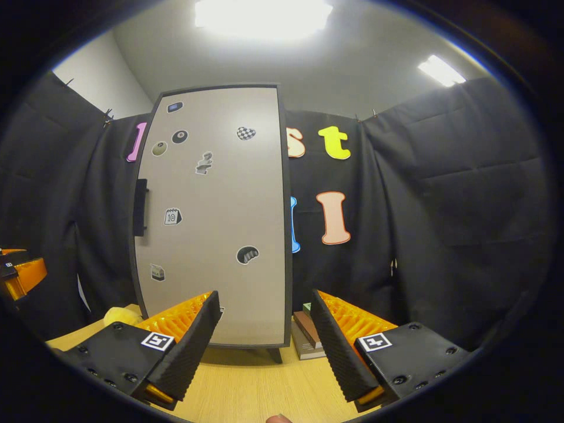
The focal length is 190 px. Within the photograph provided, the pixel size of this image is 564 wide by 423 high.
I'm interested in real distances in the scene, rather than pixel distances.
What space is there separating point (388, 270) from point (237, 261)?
2.539ft

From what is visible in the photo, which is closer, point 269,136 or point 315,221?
point 269,136

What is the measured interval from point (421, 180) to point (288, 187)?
2.486 ft

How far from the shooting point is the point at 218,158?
39.0 centimetres

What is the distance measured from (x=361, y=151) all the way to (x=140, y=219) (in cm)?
114.7

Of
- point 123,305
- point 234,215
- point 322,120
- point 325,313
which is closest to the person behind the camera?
point 325,313

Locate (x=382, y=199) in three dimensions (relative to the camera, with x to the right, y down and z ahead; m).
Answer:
(0.519, -0.073, 0.873)

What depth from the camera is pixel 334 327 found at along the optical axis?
87mm

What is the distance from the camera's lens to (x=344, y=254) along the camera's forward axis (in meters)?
0.96

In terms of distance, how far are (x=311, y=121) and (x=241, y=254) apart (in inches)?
41.37

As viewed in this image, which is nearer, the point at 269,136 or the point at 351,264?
the point at 269,136

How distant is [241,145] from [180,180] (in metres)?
0.17

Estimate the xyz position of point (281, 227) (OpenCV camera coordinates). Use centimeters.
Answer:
(-0.2, 3.7, 39.0)

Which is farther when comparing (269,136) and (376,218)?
(376,218)

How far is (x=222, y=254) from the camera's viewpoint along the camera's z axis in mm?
370

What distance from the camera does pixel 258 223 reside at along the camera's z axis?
386 mm

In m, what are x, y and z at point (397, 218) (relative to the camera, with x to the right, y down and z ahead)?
(0.566, 0.036, 0.795)

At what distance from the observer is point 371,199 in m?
0.91

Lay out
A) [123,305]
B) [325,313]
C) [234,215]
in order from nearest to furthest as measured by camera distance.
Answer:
[325,313], [234,215], [123,305]

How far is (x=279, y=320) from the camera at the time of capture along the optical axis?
1.212 ft

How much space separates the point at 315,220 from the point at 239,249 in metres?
0.65

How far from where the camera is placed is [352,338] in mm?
73

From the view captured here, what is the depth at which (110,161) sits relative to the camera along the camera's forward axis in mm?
717
